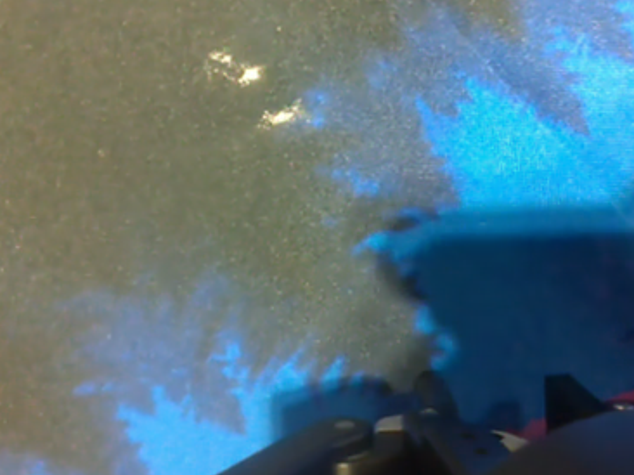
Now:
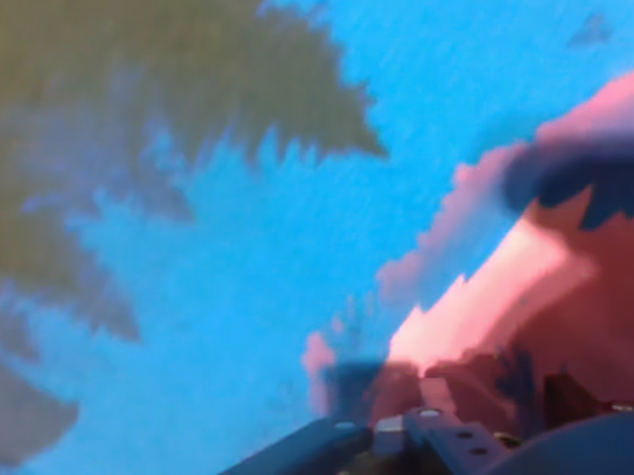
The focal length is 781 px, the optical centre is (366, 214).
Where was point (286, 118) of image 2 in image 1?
[354, 353]
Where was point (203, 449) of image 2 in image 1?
out of view
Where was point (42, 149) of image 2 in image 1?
[110, 340]
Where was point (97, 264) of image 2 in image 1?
[138, 458]
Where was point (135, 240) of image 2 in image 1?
[182, 441]
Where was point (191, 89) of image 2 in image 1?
[270, 310]
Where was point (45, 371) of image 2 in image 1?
out of view
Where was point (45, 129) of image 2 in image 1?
[119, 321]
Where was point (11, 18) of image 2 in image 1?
[111, 212]
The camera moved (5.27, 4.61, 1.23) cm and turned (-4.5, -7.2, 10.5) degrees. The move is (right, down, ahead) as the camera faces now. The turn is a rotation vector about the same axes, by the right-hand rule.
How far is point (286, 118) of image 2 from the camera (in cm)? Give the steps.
Match in image 1: (354, 353)
Lens distortion: small
Corrected for the turn = (354, 353) rotated by (4.5, 7.2, -10.5) degrees = (472, 282)
Disparity in x = 472 - 286 = 186 px
Pixels from centre = 472 - 366 = 106 px
Depth = (focal length × move right - pixels from centre × move ahead) / disparity = (781 × 5.27 - 106 × 1.23) / 186 = (4115.87 - 130.38) / 186 = 3985.49 / 186 = 21.4 cm
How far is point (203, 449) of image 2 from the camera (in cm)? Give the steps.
Match in image 1: out of view, so can't triangulate
Depth ≈ 23.3 cm
